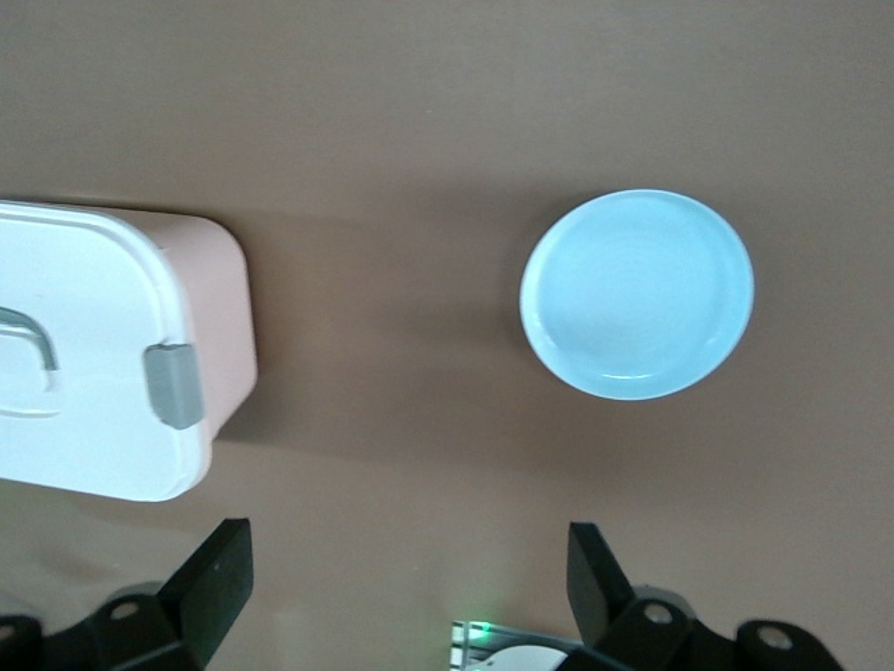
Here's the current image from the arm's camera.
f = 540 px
Prompt: For alignment with the light blue plate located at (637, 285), what lateral step should the arm take?
Response: About 172 mm to the right, I think.

Prompt: For alignment with the white box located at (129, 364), what lateral step should the arm take?
Response: About 223 mm to the left, I think.

Prompt: 180 mm forward along the gripper axis — would that still leave it short of the light blue plate?
Response: yes

Prompt: Along the tool's pointing axis, how far past the tip is the white box?
Response: Close to 236 mm.

